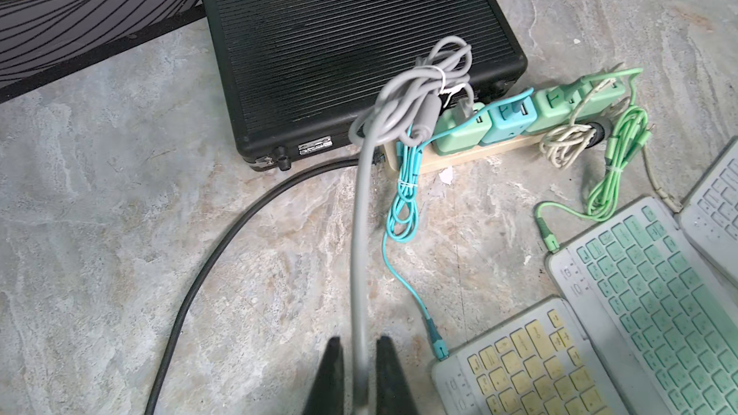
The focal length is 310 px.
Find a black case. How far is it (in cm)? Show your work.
Pixel: (323, 17)
Edge pixels: (220, 76), (499, 8)
Size in pixels = sqrt((499 - 220)^2 + (76 - 8)^2) = 287 px
Real size ≈ 29.0 cm
Distance from the camera = focal length * real size / size in pixels = 310 * 29.0 / 287 = 31.3 cm
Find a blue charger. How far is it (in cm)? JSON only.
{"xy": [512, 116], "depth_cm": 27.2}
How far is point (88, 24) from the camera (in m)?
0.37
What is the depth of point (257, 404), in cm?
27.6
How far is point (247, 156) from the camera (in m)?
0.28
